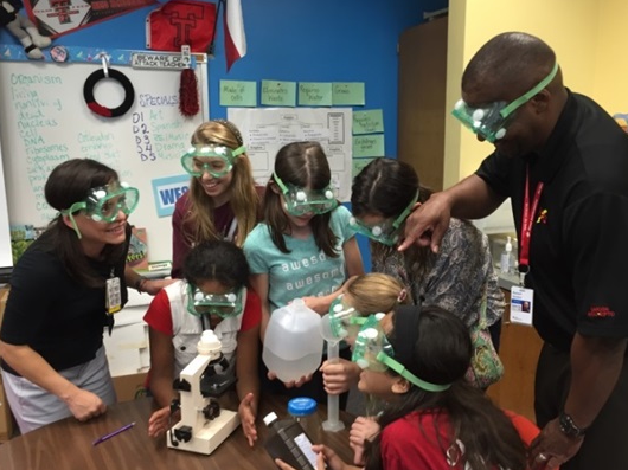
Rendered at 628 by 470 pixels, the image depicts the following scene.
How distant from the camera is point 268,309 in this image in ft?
6.99

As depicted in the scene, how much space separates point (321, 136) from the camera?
13.9ft

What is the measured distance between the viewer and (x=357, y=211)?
1.82 m

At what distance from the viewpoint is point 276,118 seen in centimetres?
408

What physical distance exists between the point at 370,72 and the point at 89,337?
2979mm

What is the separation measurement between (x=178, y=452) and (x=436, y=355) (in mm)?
785

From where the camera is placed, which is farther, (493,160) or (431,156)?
(431,156)

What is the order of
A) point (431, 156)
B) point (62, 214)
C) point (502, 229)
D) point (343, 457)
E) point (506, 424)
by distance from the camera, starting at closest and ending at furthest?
point (506, 424)
point (343, 457)
point (62, 214)
point (502, 229)
point (431, 156)

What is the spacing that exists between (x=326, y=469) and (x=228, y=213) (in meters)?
1.21

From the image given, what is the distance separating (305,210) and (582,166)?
3.24ft

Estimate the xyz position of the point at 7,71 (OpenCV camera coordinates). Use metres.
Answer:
(-1.74, -0.93, 3.38)

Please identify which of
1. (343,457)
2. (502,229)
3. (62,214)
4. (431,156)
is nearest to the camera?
(343,457)

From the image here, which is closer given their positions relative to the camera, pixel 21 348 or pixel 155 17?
pixel 21 348

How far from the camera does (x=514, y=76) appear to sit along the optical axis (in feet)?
4.17

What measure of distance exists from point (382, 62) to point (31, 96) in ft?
7.71

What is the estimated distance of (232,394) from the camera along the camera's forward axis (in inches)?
74.7

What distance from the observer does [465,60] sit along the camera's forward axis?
332 cm

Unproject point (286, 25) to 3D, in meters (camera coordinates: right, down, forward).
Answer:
(-0.19, -1.42, 4.02)

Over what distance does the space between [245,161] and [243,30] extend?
1.57 metres

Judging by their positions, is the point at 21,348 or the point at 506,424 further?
the point at 21,348

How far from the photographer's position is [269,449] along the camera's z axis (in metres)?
1.50

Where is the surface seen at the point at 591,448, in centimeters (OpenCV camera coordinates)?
(71, 54, 149)

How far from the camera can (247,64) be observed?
396cm
